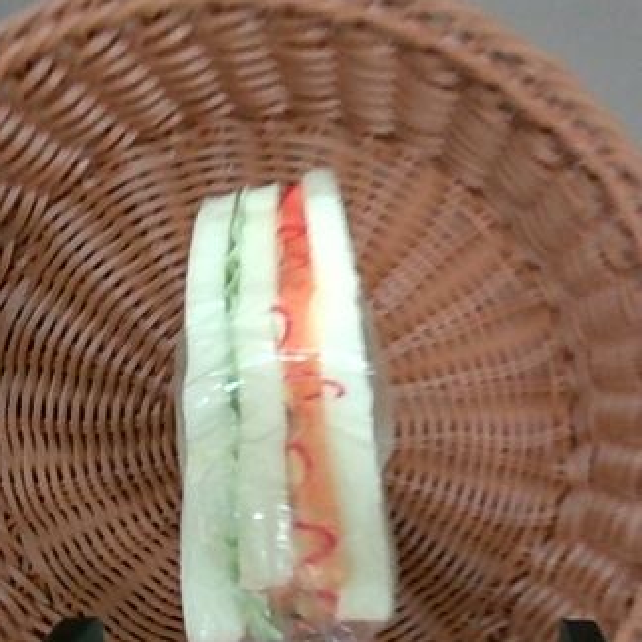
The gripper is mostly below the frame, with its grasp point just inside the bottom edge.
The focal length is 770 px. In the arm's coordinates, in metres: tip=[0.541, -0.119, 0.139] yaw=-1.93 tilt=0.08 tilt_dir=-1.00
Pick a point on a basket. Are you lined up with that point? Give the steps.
Basket: pixel (52, 397)
Going straight down, the gripper lands at: (338, 606)
Error right in the image ~ -0.104 m
Error up in the image ~ 0.039 m
Image right, in the arm's axes = (cos(yaw), sin(yaw)) = (cos(-1.93), sin(-1.93)) = (-0.352, -0.936)
Image up, in the arm's axes = (-sin(yaw), cos(yaw)) = (0.936, -0.352)
Move = error right * image right + error up * image up = -0.104 * (-0.352, -0.936) + 0.039 * (0.936, -0.352) = (0.073, 0.084) m
New position = tip + move = (0.541, -0.119) + (0.073, 0.084) = (0.614, -0.035) m
Length of the move = sqrt(0.073**2 + 0.084**2) = 0.111 m
Lined up (within 0.02 m)? 0.111 >= 0.02, so no
